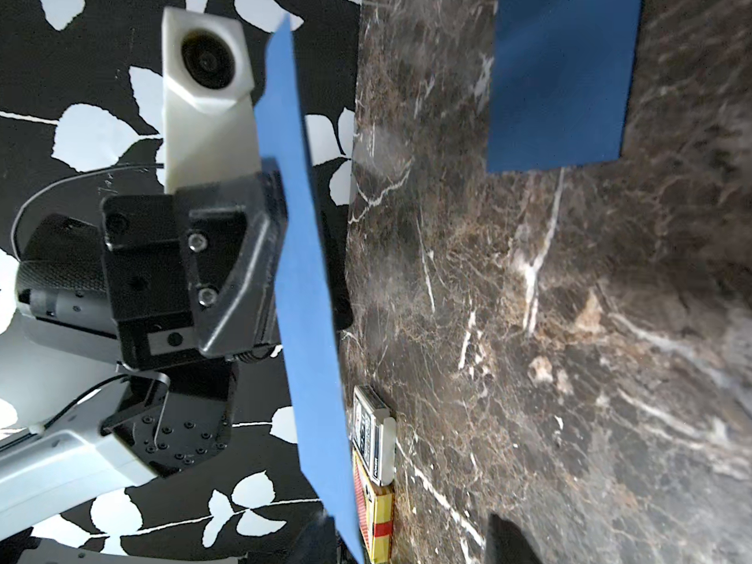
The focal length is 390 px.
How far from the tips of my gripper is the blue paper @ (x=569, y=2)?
0.179 meters
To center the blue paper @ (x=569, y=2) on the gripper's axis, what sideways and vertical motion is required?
right: 0.061 meters, up: 0.121 meters
